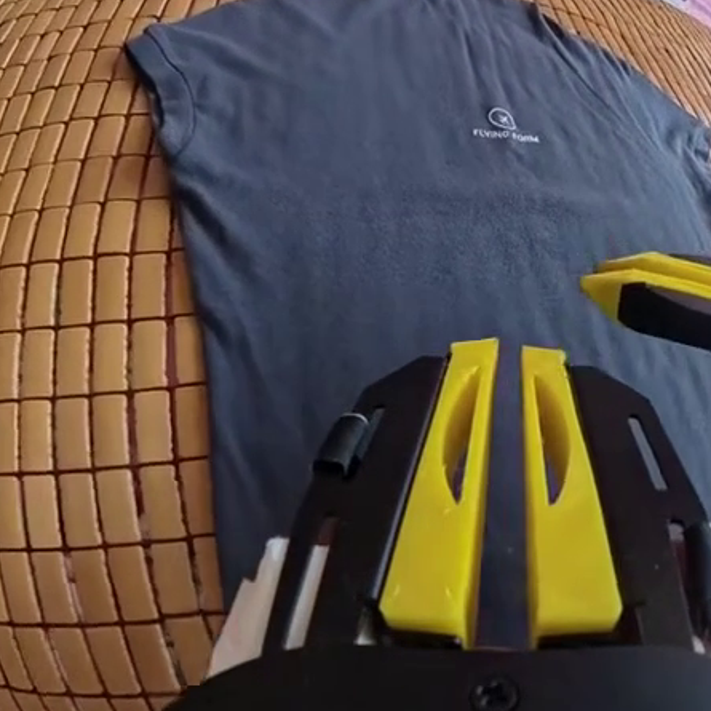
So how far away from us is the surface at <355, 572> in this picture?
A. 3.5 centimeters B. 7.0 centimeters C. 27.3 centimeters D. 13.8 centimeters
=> B
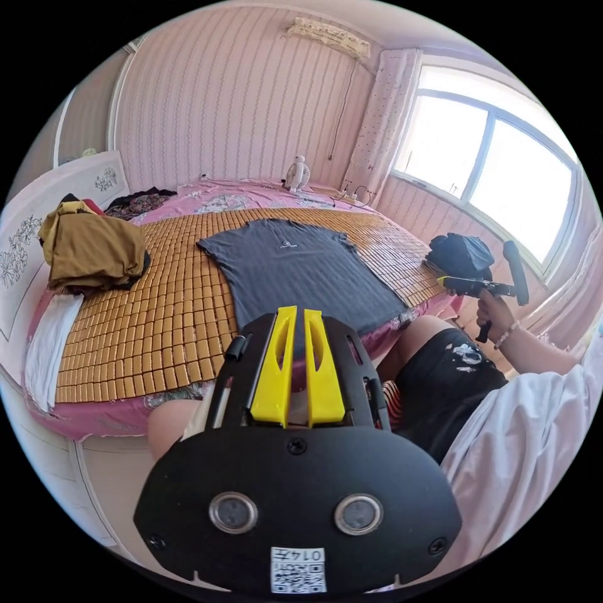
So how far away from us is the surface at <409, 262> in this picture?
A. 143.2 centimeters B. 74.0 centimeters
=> B
